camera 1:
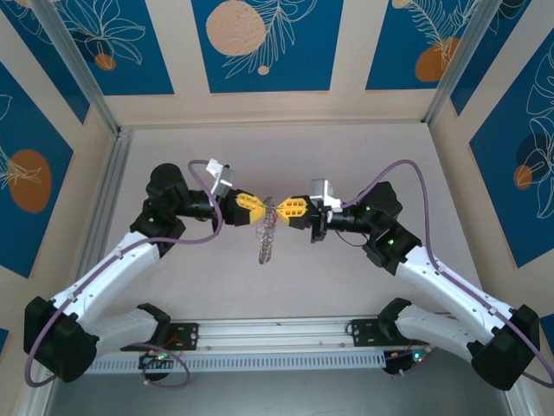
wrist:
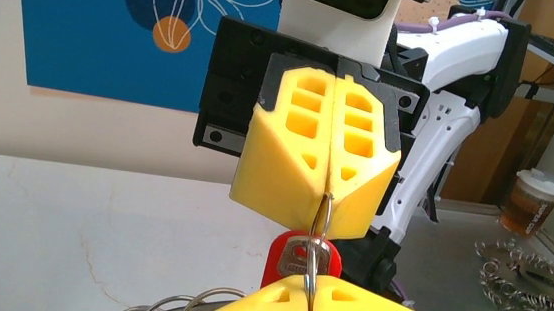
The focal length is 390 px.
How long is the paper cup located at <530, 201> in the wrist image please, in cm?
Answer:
14.3 cm
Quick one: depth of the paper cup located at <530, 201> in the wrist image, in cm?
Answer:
81.5 cm
